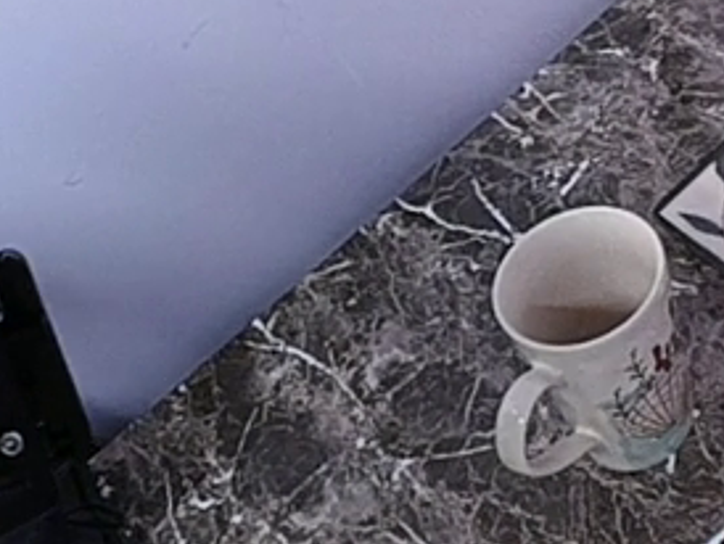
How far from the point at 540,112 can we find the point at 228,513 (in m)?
0.422

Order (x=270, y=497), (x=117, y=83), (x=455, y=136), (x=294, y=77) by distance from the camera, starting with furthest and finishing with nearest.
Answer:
(x=455, y=136), (x=294, y=77), (x=117, y=83), (x=270, y=497)

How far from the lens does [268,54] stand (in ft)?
2.382

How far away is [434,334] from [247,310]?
0.715 feet

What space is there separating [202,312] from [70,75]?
9.65 inches

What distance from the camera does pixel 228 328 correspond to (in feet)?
2.663

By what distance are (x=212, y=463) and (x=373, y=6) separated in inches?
15.83

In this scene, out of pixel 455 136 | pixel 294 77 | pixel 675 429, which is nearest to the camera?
pixel 675 429

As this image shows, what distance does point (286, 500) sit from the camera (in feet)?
2.032

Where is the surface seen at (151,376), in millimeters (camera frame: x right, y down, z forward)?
(-187, 93, 789)

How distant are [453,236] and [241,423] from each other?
22.2 cm

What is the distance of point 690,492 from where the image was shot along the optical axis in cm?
48.9

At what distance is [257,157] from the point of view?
2.485 feet

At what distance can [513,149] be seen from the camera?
753 mm

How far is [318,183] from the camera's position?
2.616 ft

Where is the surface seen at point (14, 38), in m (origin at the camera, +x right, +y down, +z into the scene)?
(-0.251, -0.175, 0.616)

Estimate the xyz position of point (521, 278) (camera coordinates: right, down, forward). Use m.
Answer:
(0.085, 0.003, 0.479)

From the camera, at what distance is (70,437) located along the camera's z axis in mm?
239

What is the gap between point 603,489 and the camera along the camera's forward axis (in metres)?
0.516

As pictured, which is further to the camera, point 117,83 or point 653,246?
point 117,83

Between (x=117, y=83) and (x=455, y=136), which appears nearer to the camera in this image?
(x=117, y=83)

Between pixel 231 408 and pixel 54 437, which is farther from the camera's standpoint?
pixel 231 408

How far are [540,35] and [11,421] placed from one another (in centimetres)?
74.9
